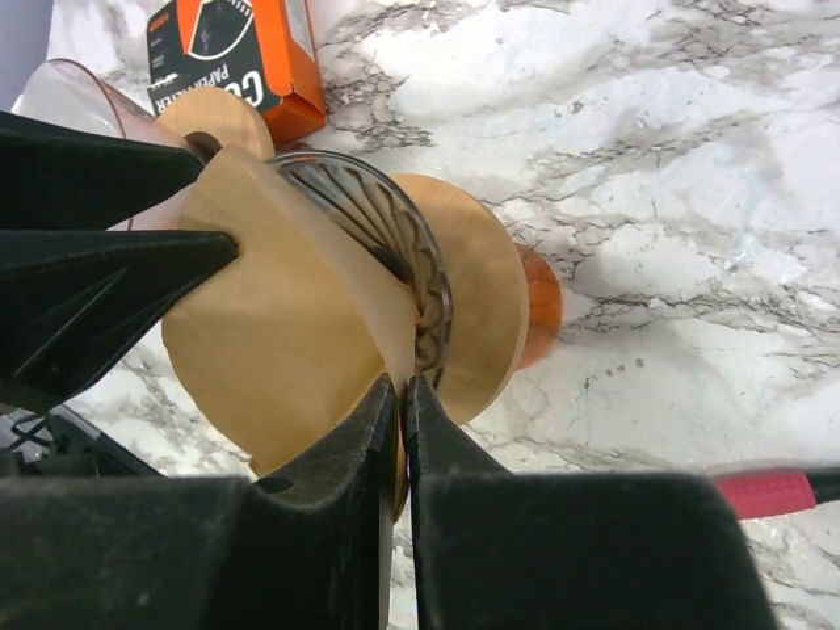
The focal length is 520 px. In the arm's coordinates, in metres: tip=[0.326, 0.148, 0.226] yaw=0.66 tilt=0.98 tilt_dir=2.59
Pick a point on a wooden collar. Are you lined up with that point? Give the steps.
Wooden collar: pixel (479, 302)
Where the gripper would land, going straight down: (491, 367)
Error right in the image: about -0.003 m
Error up in the image: about 0.027 m
Image right, in the arm's axes = (cos(yaw), sin(yaw)) = (cos(0.66), sin(0.66)) = (0.790, 0.613)
Image up, in the arm's axes = (-sin(yaw), cos(yaw)) = (-0.613, 0.790)
Move = error right * image right + error up * image up = -0.003 * (0.790, 0.613) + 0.027 * (-0.613, 0.790) = (-0.019, 0.019) m
New position = tip + move = (0.326, 0.148) + (-0.019, 0.019) = (0.307, 0.167) m
Distance to move = sqrt((-0.019)^2 + 0.019^2) = 0.027 m
Lined up (within 0.02 m)? 0.027 >= 0.02, so no
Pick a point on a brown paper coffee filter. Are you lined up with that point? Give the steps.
Brown paper coffee filter: pixel (276, 328)
Where the gripper would land, going straight down: (491, 367)
Error right in the image: about -0.047 m
Error up in the image: about 0.018 m
Image right, in the arm's axes = (cos(yaw), sin(yaw)) = (cos(0.66), sin(0.66)) = (0.790, 0.613)
Image up, in the arm's axes = (-sin(yaw), cos(yaw)) = (-0.613, 0.790)
Move = error right * image right + error up * image up = -0.047 * (0.790, 0.613) + 0.018 * (-0.613, 0.790) = (-0.048, -0.015) m
New position = tip + move = (0.326, 0.148) + (-0.048, -0.015) = (0.278, 0.133) m
Distance to move = sqrt((-0.048)^2 + (-0.015)^2) = 0.050 m
Lined up (within 0.02 m)? 0.050 >= 0.02, so no
